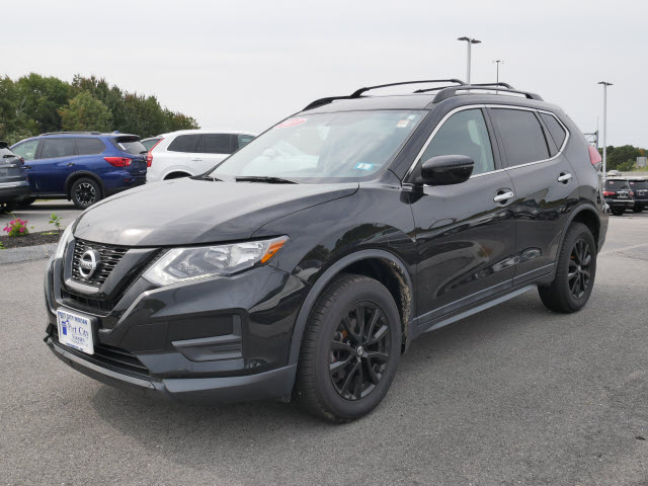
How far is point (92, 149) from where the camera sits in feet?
47.4

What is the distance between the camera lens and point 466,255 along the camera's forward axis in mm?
3873

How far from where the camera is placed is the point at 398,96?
14.1 feet

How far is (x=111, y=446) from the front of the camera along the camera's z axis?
3.00 metres

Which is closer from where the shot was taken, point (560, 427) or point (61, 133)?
point (560, 427)

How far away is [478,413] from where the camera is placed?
3.36 metres

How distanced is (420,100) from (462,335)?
5.98 ft

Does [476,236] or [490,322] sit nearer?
[476,236]

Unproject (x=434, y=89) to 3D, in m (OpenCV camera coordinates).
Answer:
(0.77, -1.07, 4.40)

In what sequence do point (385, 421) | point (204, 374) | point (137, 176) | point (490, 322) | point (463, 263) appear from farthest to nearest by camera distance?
1. point (137, 176)
2. point (490, 322)
3. point (463, 263)
4. point (385, 421)
5. point (204, 374)

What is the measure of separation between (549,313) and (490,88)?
6.67ft

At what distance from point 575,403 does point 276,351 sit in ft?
5.83

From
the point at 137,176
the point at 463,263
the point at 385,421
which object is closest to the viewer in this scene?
the point at 385,421

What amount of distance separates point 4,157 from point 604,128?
6040 centimetres

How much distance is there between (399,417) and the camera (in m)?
3.32

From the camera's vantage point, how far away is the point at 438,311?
3.78m

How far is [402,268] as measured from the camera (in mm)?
3430

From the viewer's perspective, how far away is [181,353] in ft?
8.99

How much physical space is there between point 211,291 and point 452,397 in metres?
1.64

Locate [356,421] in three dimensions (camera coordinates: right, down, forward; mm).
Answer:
(170, 926, 3264)

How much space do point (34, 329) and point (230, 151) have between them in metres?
9.09

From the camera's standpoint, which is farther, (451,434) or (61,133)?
(61,133)

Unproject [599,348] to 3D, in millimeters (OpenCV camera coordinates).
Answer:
(1952, 748, 4457)
